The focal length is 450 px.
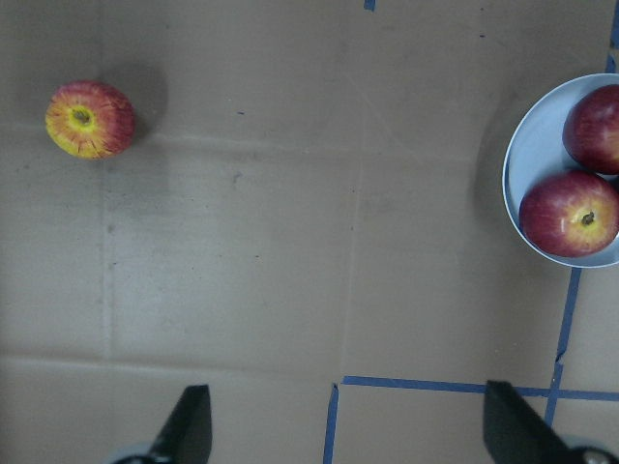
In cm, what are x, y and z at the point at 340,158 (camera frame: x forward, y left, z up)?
(43.9, -2.5, 7.0)

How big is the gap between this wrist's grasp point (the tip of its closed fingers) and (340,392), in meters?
0.342

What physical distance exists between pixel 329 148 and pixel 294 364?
229 mm

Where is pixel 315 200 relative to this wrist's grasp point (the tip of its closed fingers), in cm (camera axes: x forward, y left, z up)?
(28.6, 1.0, 8.8)

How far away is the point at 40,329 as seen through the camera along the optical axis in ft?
1.527

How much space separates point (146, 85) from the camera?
0.425 metres

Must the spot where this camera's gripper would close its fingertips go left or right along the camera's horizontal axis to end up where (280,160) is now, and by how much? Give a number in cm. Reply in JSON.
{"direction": "left", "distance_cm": 4.5}

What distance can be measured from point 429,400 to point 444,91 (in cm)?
32.2

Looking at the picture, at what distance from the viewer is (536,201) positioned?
40.4 cm

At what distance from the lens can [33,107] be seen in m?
0.428

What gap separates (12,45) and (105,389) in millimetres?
355

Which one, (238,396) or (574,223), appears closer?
(574,223)

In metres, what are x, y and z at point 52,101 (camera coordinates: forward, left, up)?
(0.370, 0.218, 0.106)

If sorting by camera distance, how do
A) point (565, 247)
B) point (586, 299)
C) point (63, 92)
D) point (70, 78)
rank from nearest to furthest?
point (63, 92) → point (565, 247) → point (70, 78) → point (586, 299)

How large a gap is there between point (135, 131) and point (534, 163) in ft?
1.273

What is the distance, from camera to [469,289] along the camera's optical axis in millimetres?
462

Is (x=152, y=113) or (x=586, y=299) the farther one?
(x=586, y=299)

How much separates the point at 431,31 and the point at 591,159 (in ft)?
0.607

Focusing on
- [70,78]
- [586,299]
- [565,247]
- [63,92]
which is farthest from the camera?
[586,299]

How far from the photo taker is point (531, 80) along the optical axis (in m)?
0.427

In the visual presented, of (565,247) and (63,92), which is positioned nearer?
(63,92)

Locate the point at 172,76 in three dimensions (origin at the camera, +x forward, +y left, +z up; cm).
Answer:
(42.4, 13.6, 14.5)

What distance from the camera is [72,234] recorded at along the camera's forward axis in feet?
1.471

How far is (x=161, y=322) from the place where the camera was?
0.465 m

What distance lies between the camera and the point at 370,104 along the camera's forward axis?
430 millimetres

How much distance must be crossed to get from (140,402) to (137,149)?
26.9cm

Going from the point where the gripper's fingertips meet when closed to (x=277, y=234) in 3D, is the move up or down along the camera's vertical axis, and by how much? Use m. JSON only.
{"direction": "up", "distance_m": 0.055}
